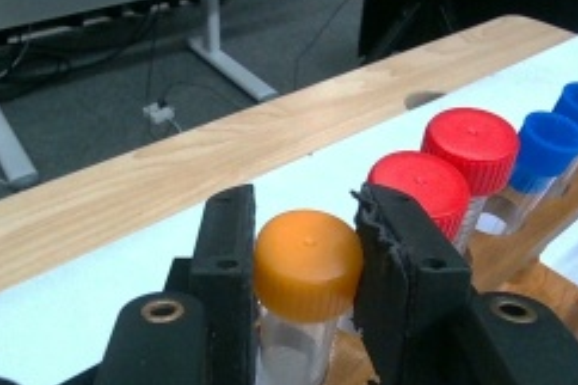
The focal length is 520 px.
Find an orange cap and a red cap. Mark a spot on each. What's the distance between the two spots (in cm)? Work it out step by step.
Orange cap: at (309, 254), depth ≈ 8.6 cm
Red cap: at (471, 137), depth ≈ 11.7 cm
Offset in the image plane ≈ 4.7 cm
Depth offset = 11.7 - 8.6 = 3.1 cm
Straight-line distance = √(offset in the image plane² + depth offset²) = √(4.7² + 3.1²) = 5.6 cm
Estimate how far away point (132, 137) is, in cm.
143.6
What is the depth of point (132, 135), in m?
1.443
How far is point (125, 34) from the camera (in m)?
1.911
